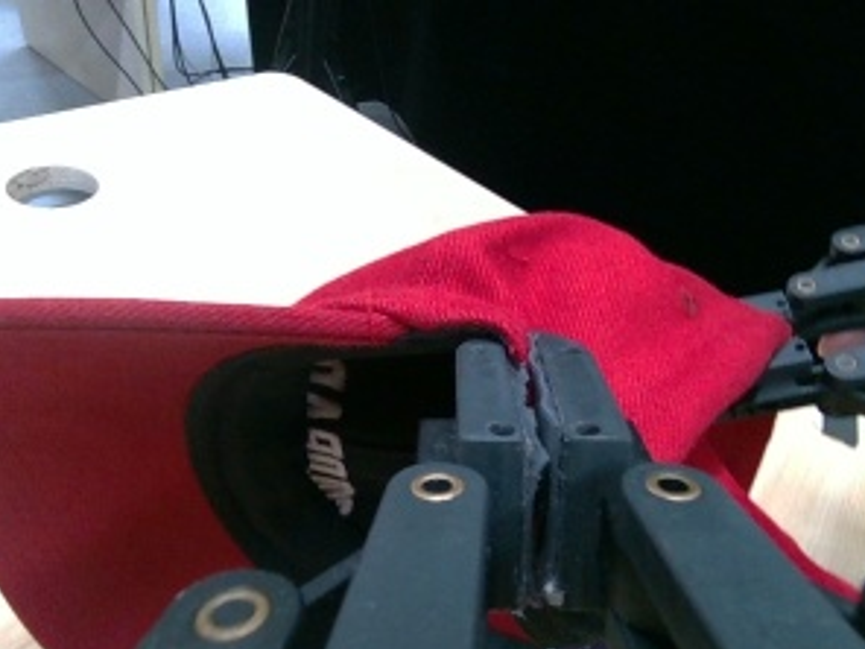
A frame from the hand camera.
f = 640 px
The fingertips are 16.5 cm off the tabletop.
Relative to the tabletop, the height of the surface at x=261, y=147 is 0.0 cm.
